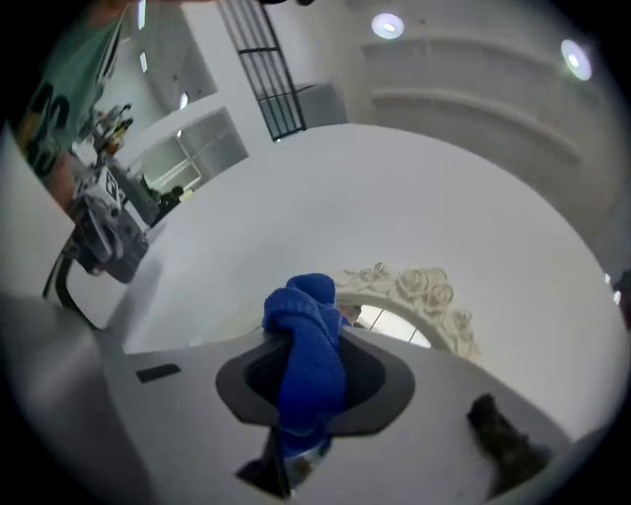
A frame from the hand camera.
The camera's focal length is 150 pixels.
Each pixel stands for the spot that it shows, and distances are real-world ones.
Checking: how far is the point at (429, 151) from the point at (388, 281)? 92.3 centimetres
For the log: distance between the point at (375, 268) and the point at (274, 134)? 295.0 centimetres
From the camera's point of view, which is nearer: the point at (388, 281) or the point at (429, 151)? the point at (388, 281)
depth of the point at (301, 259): 38.2 centimetres
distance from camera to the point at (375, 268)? 25.9 centimetres
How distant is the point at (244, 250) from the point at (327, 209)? 30.8 centimetres
